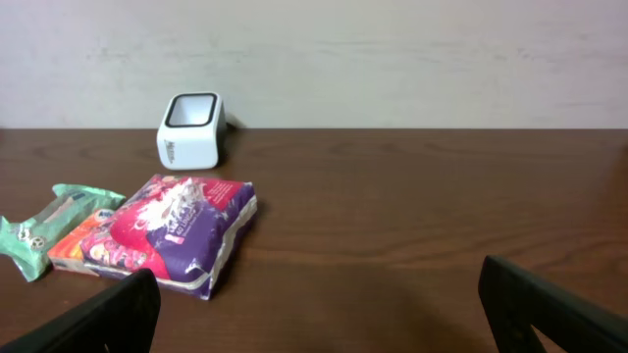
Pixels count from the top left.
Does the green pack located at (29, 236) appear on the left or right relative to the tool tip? left
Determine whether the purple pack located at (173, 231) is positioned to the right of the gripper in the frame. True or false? false
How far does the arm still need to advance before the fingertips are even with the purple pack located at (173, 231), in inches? 6.3 in
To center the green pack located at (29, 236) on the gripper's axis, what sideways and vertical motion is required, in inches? left: 11.0 in, down: 4.5 in
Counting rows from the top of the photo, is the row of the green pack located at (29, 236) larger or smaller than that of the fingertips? smaller
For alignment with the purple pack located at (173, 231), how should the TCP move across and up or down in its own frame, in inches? left: 4.8 in, down: 3.5 in
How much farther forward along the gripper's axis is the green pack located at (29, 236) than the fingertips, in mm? 183 mm
